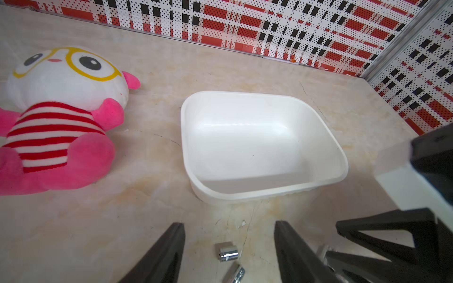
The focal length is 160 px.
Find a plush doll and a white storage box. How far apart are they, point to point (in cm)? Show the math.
Plush doll: pixel (68, 89), depth ≈ 17.3 cm
White storage box: pixel (262, 147), depth ≈ 30.0 cm
Offset across the image ≈ 24.7 cm
Depth offset = 30.0 - 17.3 = 12.7 cm
Distance = sqrt(offset across the image^2 + depth offset^2) = sqrt(24.7^2 + 12.7^2) = 27.8 cm
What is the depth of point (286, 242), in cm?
7.8
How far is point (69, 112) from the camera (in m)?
0.17
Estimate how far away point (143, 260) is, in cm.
6.4
